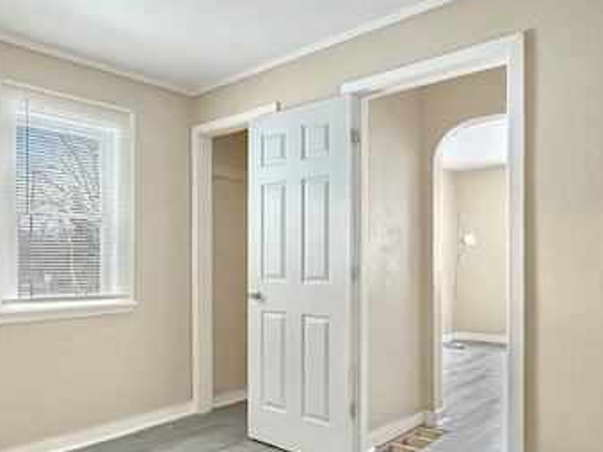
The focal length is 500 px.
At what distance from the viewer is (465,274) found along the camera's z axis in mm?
8846

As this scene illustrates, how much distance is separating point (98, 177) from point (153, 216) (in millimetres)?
513

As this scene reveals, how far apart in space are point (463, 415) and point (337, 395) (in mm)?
1690

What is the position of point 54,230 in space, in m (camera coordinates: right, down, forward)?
(-1.60, 0.02, 2.98)

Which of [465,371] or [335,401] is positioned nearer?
[335,401]

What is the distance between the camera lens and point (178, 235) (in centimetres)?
380

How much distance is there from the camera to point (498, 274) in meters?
8.46

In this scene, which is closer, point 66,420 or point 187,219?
point 66,420

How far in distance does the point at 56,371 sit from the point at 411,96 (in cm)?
317

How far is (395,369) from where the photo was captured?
12.0ft

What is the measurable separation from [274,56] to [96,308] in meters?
2.07

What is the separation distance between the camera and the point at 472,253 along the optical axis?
28.9ft

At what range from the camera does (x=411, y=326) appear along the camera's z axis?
3.88 m

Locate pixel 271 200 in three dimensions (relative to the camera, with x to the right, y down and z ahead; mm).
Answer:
(-230, -162, 3375)

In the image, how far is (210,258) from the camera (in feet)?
13.0

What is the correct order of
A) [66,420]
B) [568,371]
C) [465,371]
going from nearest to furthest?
1. [568,371]
2. [66,420]
3. [465,371]

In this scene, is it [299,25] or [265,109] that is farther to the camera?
[265,109]

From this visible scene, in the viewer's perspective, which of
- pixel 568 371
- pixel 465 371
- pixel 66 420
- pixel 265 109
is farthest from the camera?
pixel 465 371

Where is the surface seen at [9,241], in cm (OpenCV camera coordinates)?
(-176, 9, 273)

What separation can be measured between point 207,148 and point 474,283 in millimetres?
6058

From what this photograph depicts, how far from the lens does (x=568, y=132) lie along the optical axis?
8.14 ft

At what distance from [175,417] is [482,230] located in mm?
6400

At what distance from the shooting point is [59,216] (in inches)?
118
